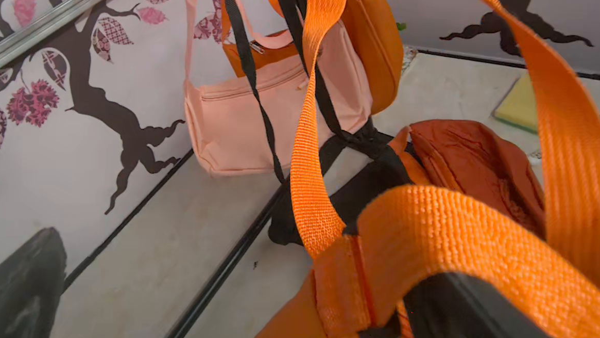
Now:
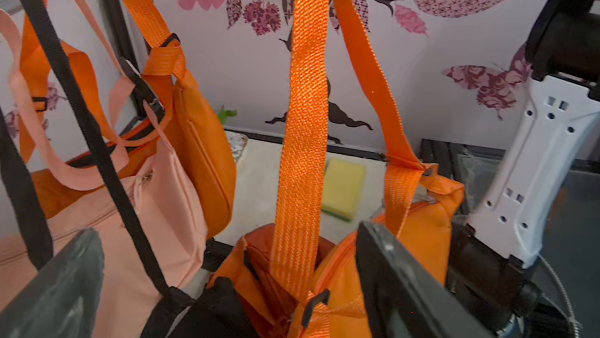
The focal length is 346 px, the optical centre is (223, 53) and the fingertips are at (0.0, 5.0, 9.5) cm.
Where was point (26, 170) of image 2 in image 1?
[239, 18]
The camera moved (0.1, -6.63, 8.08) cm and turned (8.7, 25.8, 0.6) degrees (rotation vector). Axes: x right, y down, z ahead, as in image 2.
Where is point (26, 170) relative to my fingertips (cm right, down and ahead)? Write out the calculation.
Match in image 1: (239, 18)
Lens distortion: small, but non-square pixels can throw off triangulation
Depth by eye ≈ 24.6 cm
Right of the camera ≈ -14.1 cm
Down from the camera ≈ 7.8 cm
Offset = (right, down, depth) - fingertips = (-14.1, 7.8, 24.6) - (0.0, 5.0, 9.5) = (-14.1, 2.8, 15.1) cm
If I closed now, would that point be between the fingertips? no
